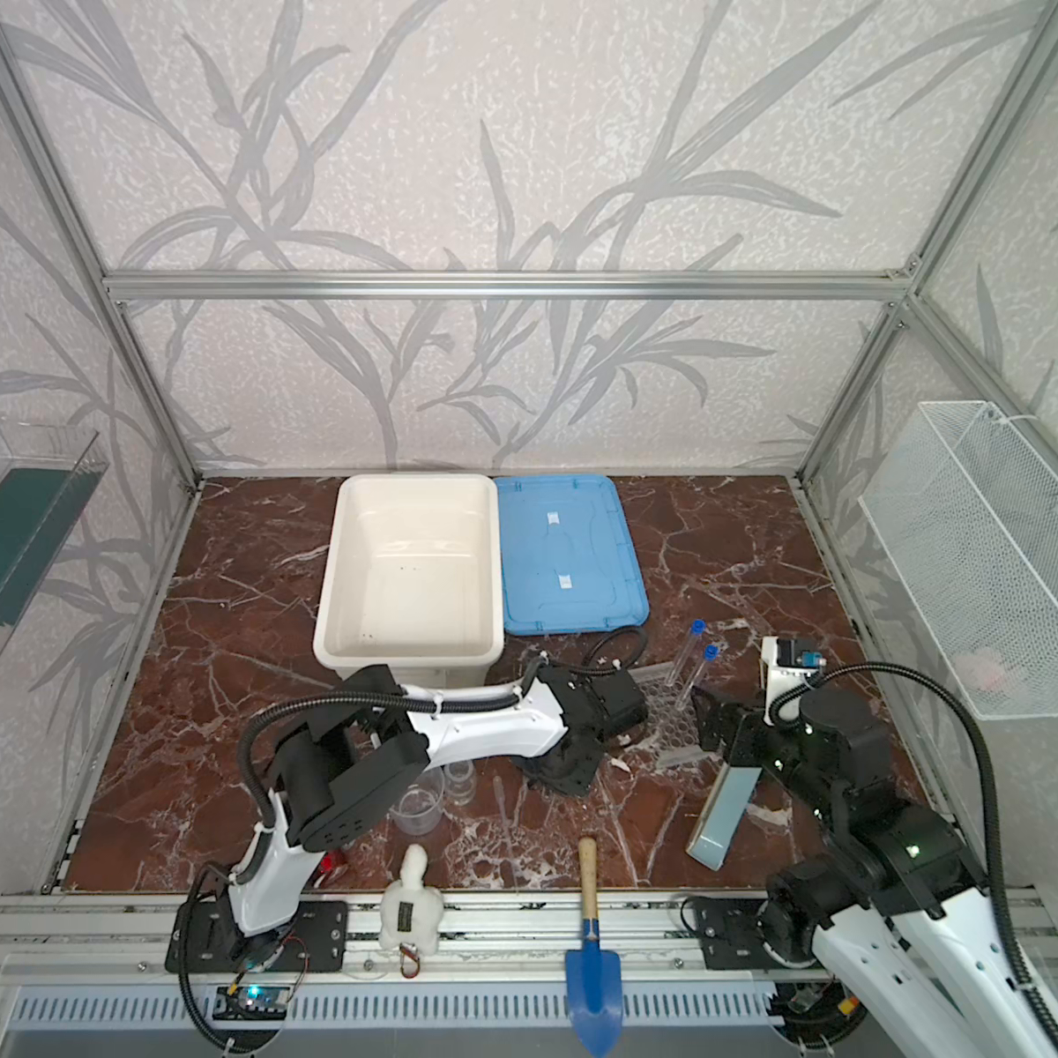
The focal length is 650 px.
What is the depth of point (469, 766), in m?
0.81
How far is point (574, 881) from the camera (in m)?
0.79
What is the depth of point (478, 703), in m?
0.56
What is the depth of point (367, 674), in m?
0.52
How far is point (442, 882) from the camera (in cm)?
79.5
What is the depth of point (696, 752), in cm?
87.9
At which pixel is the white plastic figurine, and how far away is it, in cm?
(411, 911), 73.7 cm
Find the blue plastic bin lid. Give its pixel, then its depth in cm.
(584, 576), 108.0 cm
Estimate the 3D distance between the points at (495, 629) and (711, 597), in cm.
43.8
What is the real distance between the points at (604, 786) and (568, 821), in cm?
7.0
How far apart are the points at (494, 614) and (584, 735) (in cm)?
23.8
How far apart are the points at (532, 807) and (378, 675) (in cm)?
44.0
